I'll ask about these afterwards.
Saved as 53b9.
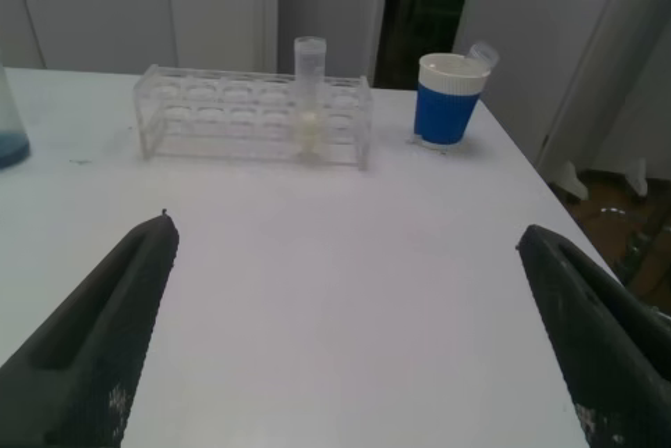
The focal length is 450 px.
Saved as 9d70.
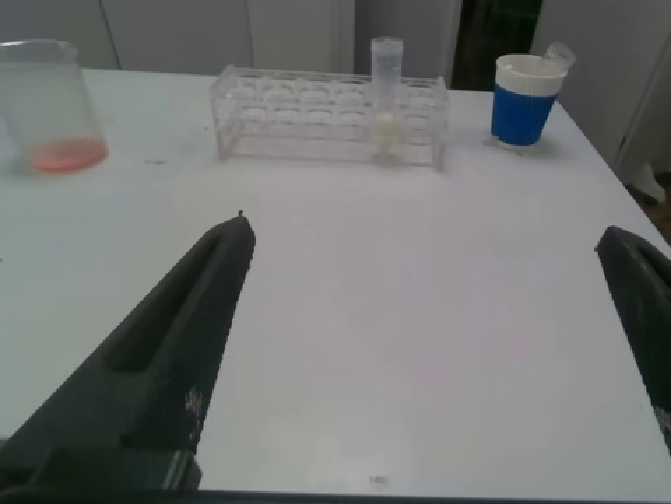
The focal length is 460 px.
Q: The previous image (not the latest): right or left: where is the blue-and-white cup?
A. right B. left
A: A
